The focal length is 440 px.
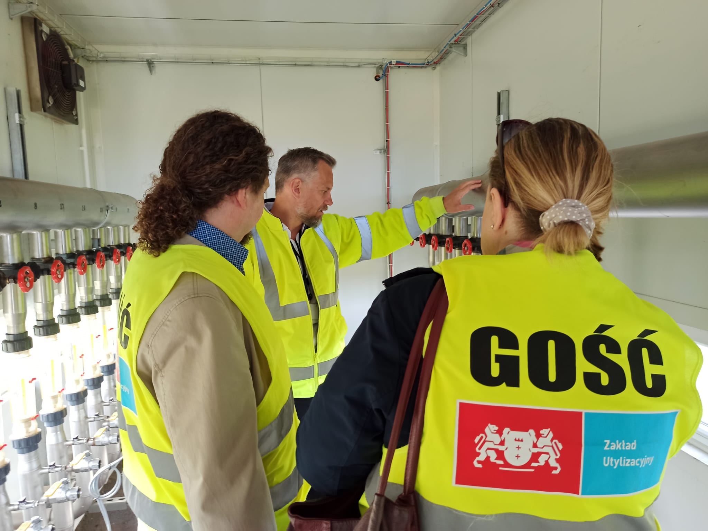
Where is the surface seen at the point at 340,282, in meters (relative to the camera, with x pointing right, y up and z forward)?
(-0.09, -0.11, 2.95)

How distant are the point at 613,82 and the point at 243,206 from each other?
1.19 m

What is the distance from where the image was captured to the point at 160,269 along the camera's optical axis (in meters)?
0.82

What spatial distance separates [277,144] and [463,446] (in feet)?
8.15

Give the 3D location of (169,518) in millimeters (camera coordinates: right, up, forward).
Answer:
(-365, -502, 875)

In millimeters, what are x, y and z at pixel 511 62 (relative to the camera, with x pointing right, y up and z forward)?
(697, 901, 1954)

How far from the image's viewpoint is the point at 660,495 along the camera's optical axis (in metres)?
1.31

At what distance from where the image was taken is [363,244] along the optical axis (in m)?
1.97

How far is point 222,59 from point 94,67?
741mm

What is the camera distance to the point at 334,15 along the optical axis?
219 centimetres

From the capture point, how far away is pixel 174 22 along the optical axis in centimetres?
226

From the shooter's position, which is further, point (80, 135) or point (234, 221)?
point (80, 135)

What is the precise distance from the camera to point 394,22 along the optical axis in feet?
7.58

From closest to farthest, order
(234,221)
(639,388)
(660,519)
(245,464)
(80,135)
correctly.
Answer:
(639,388) < (245,464) < (234,221) < (660,519) < (80,135)

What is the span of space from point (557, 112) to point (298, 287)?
116cm

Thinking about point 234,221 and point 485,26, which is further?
point 485,26

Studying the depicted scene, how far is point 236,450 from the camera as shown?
753mm

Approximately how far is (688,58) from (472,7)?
4.30 ft

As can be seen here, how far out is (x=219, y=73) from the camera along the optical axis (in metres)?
2.67

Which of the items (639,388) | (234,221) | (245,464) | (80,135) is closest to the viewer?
(639,388)

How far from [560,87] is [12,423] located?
2537mm

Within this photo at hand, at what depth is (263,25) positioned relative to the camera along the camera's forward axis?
90.9 inches

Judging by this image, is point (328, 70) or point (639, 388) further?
point (328, 70)
